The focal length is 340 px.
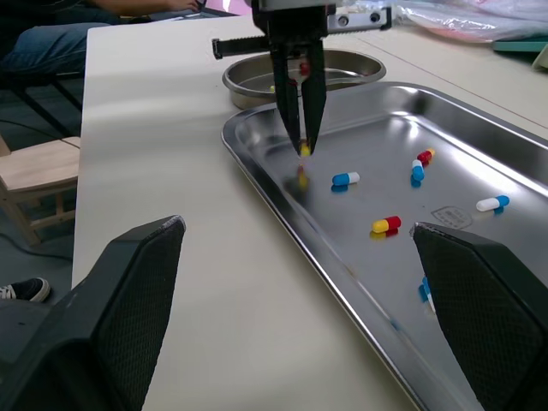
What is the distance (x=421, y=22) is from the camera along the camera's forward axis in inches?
22.03

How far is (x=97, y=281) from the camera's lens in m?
0.06

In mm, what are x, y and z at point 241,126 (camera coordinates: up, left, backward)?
(62, 25, -256)

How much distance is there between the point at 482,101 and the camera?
0.38 metres

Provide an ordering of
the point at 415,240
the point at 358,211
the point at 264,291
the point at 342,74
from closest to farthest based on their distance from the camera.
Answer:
the point at 415,240 < the point at 264,291 < the point at 358,211 < the point at 342,74

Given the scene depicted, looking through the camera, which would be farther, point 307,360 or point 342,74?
point 342,74

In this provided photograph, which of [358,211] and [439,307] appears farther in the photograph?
[358,211]

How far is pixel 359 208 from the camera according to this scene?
0.23 m

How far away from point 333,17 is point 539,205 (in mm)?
189

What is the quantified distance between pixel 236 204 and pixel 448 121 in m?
0.21

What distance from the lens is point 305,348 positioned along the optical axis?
0.514ft

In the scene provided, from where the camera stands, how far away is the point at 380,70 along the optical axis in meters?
0.36

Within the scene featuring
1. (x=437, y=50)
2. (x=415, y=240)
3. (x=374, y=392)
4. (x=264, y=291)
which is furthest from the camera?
(x=437, y=50)

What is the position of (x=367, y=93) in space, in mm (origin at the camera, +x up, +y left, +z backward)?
(104, -86, -307)

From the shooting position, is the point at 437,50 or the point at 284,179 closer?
the point at 284,179

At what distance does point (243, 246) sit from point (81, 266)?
0.309ft

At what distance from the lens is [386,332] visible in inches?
5.05

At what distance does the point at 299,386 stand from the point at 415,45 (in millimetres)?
574

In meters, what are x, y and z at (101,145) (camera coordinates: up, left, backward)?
(0.055, 0.153, -0.294)

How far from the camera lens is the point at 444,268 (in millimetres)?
85

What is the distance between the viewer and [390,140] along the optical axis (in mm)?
294

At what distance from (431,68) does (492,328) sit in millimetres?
486

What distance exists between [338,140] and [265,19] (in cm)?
12.7
